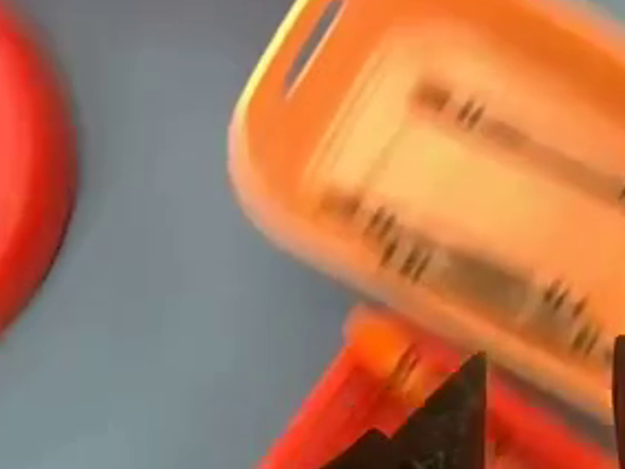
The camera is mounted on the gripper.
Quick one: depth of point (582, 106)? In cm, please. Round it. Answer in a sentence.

It's 23 cm away.

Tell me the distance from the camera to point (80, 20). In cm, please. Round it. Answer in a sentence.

Its depth is about 25 cm.

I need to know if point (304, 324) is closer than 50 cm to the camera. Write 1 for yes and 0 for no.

1

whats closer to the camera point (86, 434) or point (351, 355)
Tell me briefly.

point (351, 355)

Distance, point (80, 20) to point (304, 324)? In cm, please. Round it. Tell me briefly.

Around 12 cm.

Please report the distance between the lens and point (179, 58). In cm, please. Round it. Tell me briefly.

Looks like 25 cm.

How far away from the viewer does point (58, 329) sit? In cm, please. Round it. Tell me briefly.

Close to 24 cm.

